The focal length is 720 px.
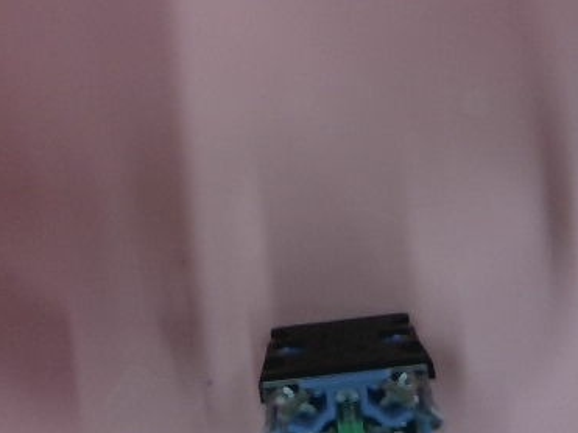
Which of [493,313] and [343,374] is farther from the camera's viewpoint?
[493,313]

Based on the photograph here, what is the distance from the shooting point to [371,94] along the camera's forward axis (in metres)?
0.15

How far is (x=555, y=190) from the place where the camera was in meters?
0.16

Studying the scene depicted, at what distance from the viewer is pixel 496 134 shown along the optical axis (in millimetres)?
156

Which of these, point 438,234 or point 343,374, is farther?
point 438,234

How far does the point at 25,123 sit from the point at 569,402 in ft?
0.46

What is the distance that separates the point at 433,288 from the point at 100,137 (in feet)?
0.27

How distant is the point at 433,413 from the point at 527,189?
2.12 inches

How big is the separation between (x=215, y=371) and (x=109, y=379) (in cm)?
2.5

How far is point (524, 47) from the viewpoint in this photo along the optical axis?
152 mm

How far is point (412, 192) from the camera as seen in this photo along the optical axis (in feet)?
0.52

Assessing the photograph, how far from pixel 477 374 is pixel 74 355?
0.309 ft

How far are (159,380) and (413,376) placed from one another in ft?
0.20

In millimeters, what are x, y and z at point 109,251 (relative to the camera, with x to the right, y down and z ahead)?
(-40, 8, 164)

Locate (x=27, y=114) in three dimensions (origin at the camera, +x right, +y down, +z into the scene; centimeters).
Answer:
(-5.6, -2.2, 15.7)

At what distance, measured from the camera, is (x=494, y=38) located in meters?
0.15

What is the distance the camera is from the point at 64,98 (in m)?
0.16

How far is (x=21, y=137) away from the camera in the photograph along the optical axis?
0.16 m

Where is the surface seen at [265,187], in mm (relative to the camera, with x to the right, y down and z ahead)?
(-5, -6, 160)

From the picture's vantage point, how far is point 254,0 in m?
0.15
